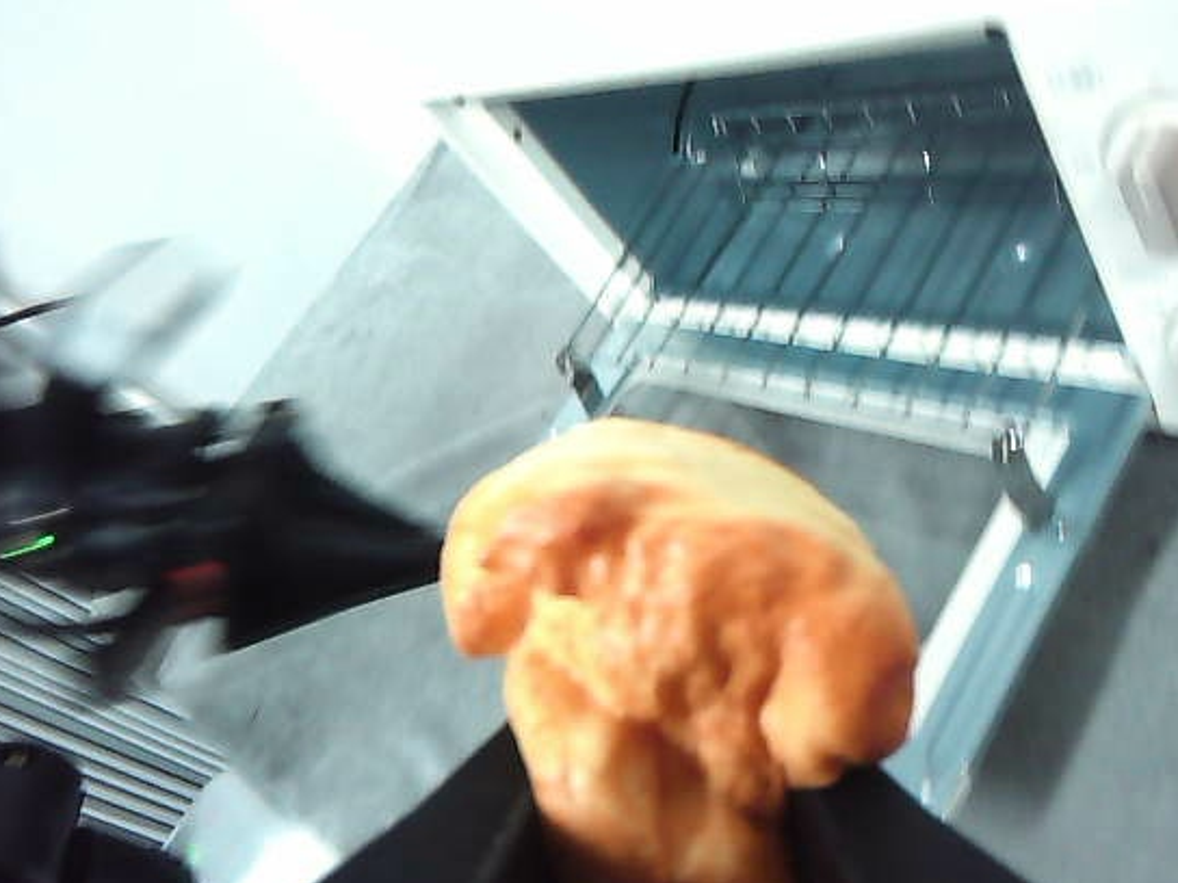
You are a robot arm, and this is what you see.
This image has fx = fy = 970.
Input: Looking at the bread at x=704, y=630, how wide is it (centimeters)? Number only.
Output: 4
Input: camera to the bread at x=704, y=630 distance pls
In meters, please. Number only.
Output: 0.08
